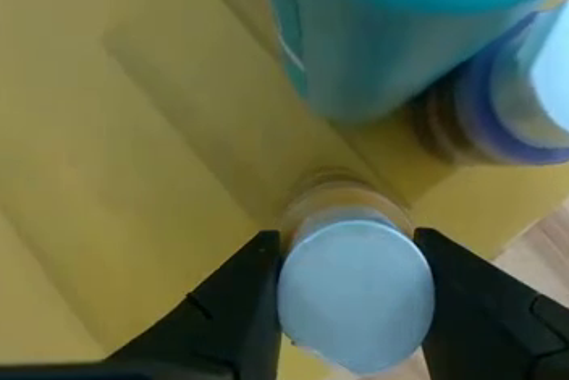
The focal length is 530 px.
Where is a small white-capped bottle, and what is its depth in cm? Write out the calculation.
Location: (356, 291)
Edge pixels: (282, 270), (431, 278)
Size in the image = √((431 − 282)² + (278 − 270)²) = 149 px
Physical size ≈ 2.5 cm
Depth = focal length × physical size / size in the image = 530 × 2.5 / 149 = 8.9 cm
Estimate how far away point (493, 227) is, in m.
0.190
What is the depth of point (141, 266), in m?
0.192
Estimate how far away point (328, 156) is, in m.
0.191
